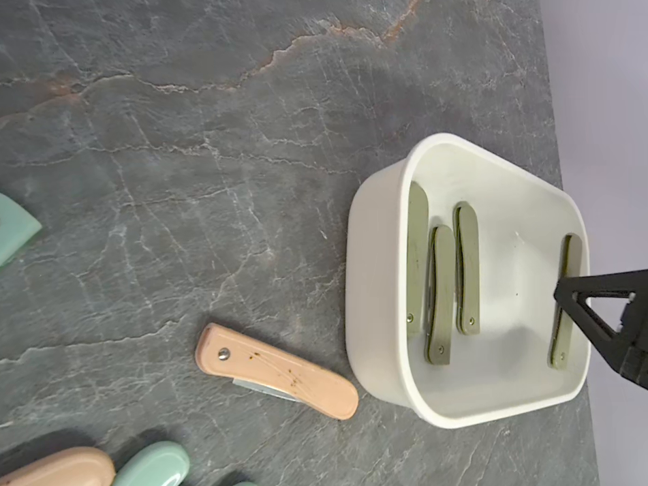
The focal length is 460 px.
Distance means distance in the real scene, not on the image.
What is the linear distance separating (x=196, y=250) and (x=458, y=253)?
0.20 m

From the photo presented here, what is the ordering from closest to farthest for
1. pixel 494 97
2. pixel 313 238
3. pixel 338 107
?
pixel 313 238 < pixel 338 107 < pixel 494 97

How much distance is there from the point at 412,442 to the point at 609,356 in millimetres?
152

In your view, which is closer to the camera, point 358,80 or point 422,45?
point 358,80

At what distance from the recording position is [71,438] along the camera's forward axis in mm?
209

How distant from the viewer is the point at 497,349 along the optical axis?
0.39 m

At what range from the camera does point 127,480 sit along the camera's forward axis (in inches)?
8.23

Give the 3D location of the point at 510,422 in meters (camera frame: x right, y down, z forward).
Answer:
(0.173, 0.156, 0.389)

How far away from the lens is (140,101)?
0.801 feet

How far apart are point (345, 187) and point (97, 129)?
13.3 centimetres

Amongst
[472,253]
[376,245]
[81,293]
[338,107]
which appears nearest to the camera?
[81,293]

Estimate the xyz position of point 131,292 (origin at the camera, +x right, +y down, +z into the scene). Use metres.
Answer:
(-0.081, 0.022, 0.230)

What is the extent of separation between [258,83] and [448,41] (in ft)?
0.64

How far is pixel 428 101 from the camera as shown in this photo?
366 millimetres

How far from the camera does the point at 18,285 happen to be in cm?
20.9

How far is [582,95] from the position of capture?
52.9cm

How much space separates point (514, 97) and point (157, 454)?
0.42 meters

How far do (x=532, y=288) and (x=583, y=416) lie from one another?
200mm

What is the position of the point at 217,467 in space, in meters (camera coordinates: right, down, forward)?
(-0.050, 0.105, 0.239)

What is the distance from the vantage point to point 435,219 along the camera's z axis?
0.35 meters

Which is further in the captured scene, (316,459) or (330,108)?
(330,108)

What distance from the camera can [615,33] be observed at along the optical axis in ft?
1.63

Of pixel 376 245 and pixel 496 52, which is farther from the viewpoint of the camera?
pixel 496 52
